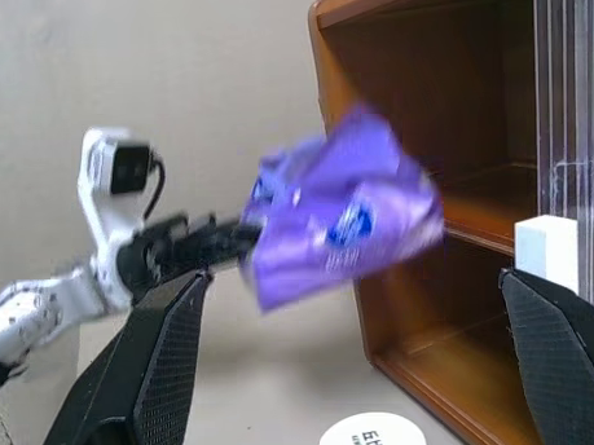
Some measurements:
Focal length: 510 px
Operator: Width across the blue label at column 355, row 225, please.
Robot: about 17 millimetres
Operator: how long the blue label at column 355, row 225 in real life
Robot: about 25 millimetres
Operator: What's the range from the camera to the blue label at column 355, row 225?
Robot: about 272 millimetres
